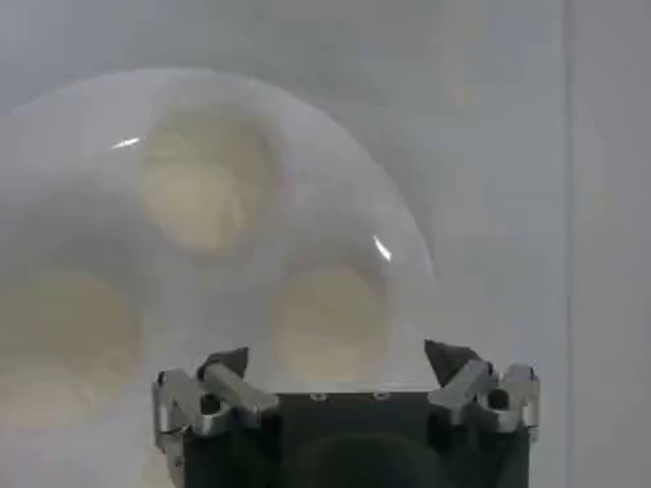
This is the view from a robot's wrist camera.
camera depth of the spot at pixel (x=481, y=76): 14.4 inches.
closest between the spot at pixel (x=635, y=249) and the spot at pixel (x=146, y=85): The spot at pixel (x=146, y=85).
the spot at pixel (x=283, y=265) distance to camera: 11.4 inches.
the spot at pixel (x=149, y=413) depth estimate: 10.1 inches.
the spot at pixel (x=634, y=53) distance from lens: 16.7 inches.
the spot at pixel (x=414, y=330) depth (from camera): 12.5 inches.
